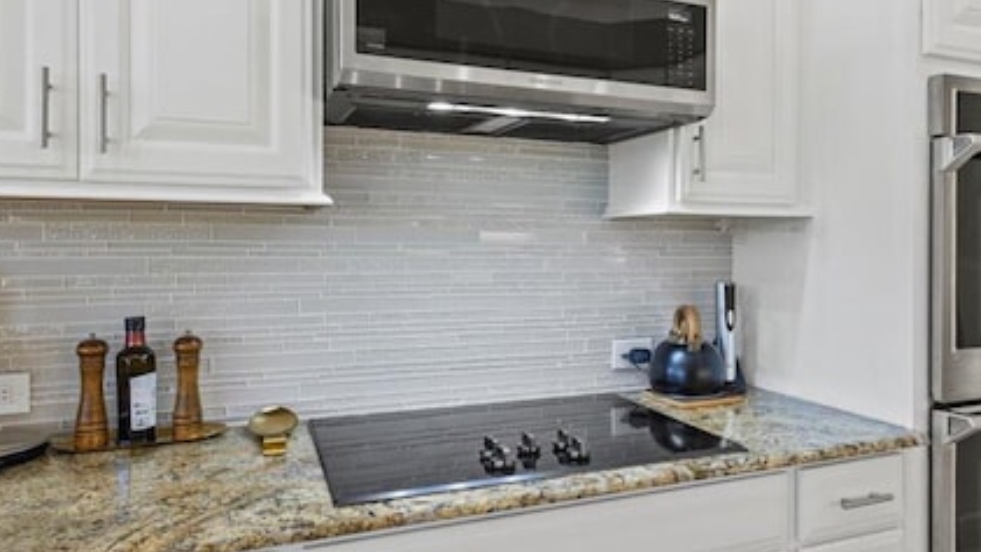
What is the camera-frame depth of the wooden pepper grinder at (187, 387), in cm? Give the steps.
Edge pixels: (188, 332), (187, 442)
Actual span across the line of sight ≈ 22.8 cm
Span in the image = √((188 - 187)² + (442 - 332)²) = 110 px
Focal length ≈ 760 px
Distance from the camera = focal length × actual span / span in the image = 760 × 22.8 / 110 = 157.5 cm
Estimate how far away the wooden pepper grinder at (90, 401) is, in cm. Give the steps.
Edge pixels: (90, 335), (90, 452)
Actual span across the line of sight ≈ 22.9 cm
Span in the image = 452 - 335 = 117 px
Distance from the camera = focal length × actual span / span in the image = 760 × 22.9 / 117 = 148.8 cm
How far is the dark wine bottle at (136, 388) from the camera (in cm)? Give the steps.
Edge pixels: (136, 315), (136, 446)
Actual span across the line of sight ≈ 26.1 cm
Span in the image = 446 - 315 = 131 px
Distance from the camera = focal length × actual span / span in the image = 760 × 26.1 / 131 = 151.4 cm
